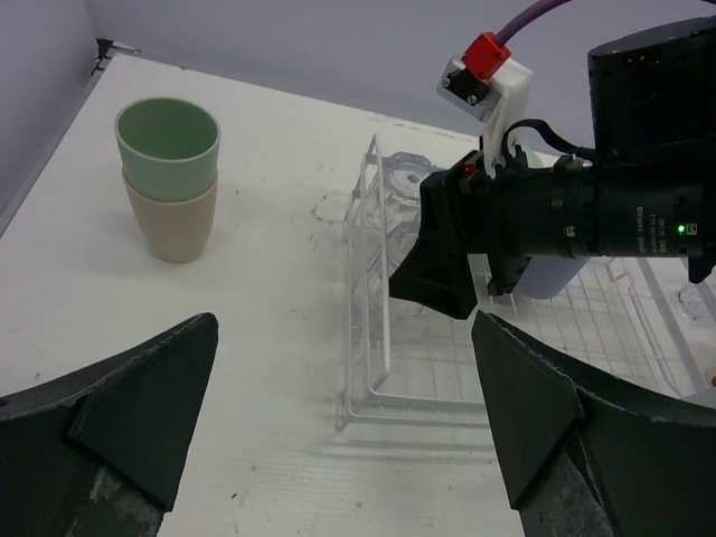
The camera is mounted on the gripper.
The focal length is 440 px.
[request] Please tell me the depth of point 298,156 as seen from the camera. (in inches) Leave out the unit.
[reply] 22.9
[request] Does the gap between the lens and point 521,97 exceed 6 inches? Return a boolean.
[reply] True
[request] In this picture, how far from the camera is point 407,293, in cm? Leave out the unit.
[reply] 33.4
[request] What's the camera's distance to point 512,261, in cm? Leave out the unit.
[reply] 28.7
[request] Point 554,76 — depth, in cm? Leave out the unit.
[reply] 66.6
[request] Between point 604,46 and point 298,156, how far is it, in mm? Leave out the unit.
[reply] 425
